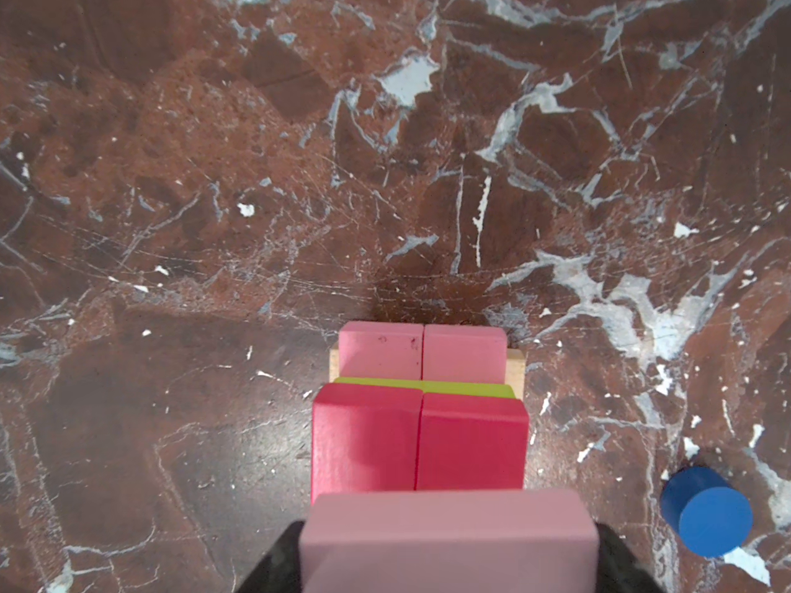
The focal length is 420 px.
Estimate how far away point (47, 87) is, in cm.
15.8
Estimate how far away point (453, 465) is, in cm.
11.7
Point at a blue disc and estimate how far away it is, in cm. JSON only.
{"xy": [713, 528], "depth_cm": 17.0}
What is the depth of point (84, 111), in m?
0.16
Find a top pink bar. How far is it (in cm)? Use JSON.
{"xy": [378, 348], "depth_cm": 14.3}
